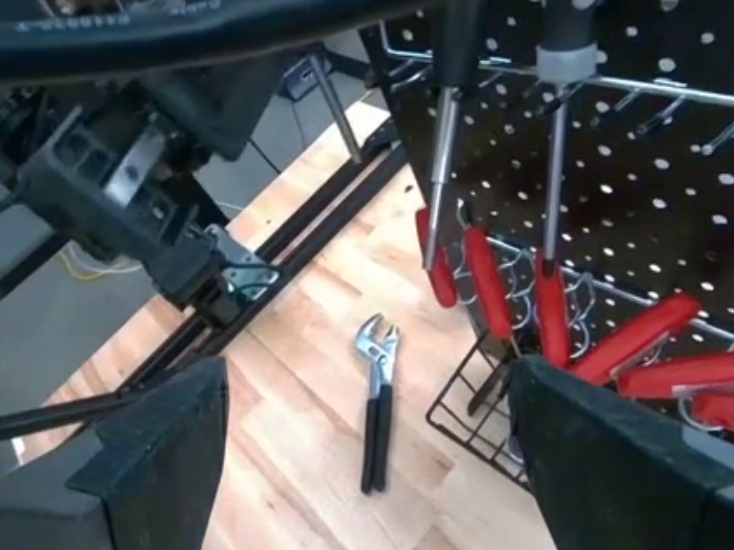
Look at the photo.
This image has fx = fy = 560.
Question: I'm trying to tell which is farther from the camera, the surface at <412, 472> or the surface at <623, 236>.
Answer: Looking at the surface at <412, 472> and the surface at <623, 236>, the one further back is the surface at <412, 472>.

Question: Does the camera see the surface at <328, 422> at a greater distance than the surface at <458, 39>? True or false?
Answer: True.

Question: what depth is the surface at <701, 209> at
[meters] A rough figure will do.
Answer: The estimated depth of the surface at <701, 209> from the camera is 0.26 m.

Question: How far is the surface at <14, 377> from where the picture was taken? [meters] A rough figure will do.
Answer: The photo places the surface at <14, 377> at a depth of 2.08 m.

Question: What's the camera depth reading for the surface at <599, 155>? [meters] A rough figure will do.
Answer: Along the camera's viewing axis, the surface at <599, 155> is 0.27 m out.

